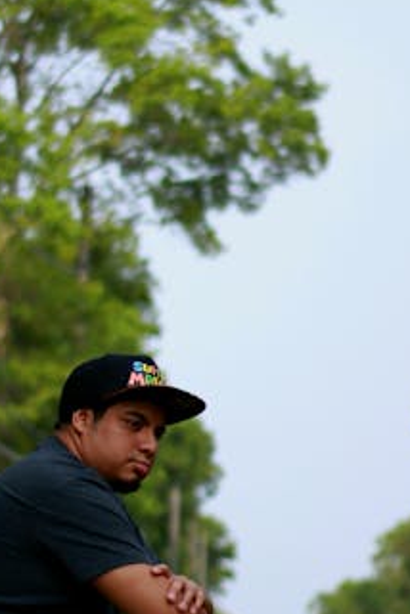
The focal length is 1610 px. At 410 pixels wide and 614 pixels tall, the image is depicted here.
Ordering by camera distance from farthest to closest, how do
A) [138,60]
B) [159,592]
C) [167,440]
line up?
1. [167,440]
2. [138,60]
3. [159,592]

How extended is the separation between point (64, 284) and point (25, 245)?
1104 mm

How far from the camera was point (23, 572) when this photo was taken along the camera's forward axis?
409 cm

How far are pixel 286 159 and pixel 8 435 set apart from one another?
22.0ft

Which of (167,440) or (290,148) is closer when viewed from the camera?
(290,148)

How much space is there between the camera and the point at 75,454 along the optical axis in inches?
169

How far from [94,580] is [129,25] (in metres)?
23.8

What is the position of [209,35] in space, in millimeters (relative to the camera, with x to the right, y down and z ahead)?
(84, -4790, 28356)

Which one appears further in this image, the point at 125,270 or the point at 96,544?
the point at 125,270

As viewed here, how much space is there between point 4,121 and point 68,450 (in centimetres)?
2123

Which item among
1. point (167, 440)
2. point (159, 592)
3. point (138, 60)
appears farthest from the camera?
point (167, 440)

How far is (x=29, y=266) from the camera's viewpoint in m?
27.5

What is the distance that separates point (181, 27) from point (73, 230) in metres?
5.41

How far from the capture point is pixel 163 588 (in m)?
3.92

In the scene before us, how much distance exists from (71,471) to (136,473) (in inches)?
11.9

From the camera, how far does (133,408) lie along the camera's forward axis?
4278 millimetres

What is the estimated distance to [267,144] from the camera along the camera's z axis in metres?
27.8

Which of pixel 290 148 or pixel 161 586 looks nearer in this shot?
pixel 161 586

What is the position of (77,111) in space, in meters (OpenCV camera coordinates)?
(-2.20, -3.38, 27.75)

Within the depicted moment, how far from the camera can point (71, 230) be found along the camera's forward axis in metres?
24.8

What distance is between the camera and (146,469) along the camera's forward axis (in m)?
4.29

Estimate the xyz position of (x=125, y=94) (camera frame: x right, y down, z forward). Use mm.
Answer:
(-1375, -3682, 27835)

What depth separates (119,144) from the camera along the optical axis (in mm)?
27960
